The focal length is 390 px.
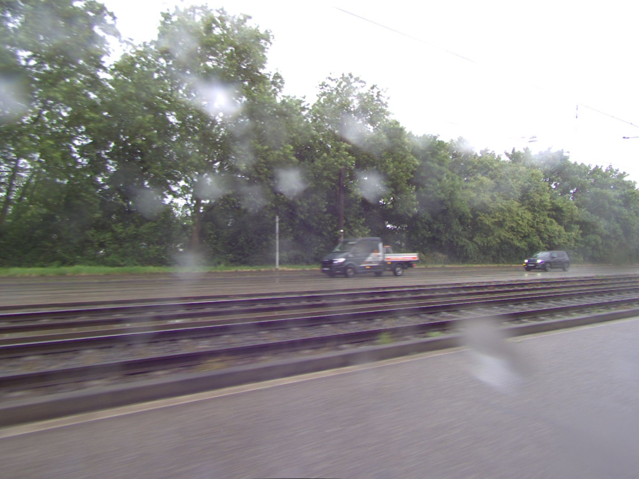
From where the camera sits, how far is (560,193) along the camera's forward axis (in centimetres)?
4818

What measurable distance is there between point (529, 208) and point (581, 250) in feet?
34.7

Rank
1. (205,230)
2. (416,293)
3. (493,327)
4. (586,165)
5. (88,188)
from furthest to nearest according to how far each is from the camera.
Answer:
1. (586,165)
2. (205,230)
3. (88,188)
4. (416,293)
5. (493,327)

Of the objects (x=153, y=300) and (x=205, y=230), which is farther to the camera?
(x=205, y=230)

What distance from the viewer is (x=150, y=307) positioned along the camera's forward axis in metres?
8.79

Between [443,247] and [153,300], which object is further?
[443,247]

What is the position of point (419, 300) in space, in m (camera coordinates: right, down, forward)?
(2.50, 1.49, 10.04)

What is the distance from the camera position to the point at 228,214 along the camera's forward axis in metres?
33.8

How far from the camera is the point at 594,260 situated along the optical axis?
48.9 m

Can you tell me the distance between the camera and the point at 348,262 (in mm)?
22296

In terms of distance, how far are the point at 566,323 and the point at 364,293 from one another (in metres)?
5.68

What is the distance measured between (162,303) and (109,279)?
11341mm

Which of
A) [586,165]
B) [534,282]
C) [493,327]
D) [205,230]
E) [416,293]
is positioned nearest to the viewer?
[493,327]

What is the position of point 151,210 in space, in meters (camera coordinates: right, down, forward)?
(-11.45, -1.91, 26.35)

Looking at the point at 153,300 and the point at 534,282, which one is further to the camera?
the point at 534,282

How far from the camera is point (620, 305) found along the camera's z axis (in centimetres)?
954

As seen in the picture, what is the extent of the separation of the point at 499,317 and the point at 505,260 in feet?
124

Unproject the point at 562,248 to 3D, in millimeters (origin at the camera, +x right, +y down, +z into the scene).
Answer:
(27354, 935, 45684)

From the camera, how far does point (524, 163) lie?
51521 millimetres

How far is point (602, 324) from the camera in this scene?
7.83 meters

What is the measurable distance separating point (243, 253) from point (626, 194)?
168ft

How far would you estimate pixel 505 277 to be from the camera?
700 inches

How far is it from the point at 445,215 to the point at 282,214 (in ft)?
56.0
